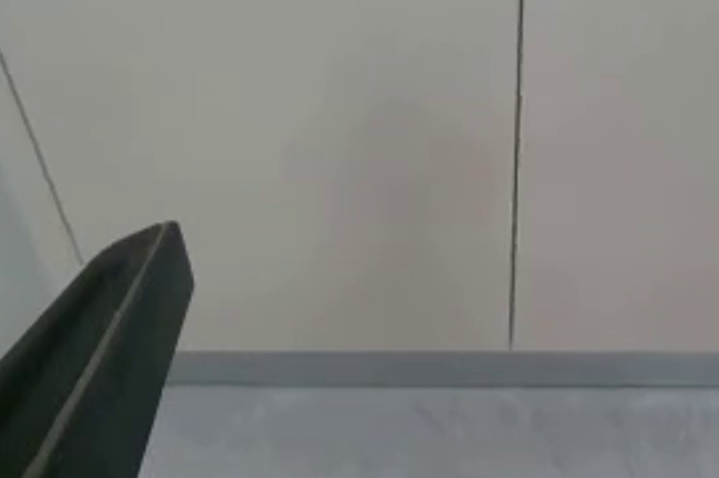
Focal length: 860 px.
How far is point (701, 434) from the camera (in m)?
0.911
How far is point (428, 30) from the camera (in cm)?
62.9
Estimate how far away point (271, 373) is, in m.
0.960
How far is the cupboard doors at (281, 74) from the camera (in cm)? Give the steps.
Actual span ~ 38.0 cm
Edge pixels: (14, 74), (516, 74)
Span in pixels = 516 - 14 = 502 px
Distance = focal length * actual span / span in pixels = 860 * 38.0 / 502 = 65.1 cm
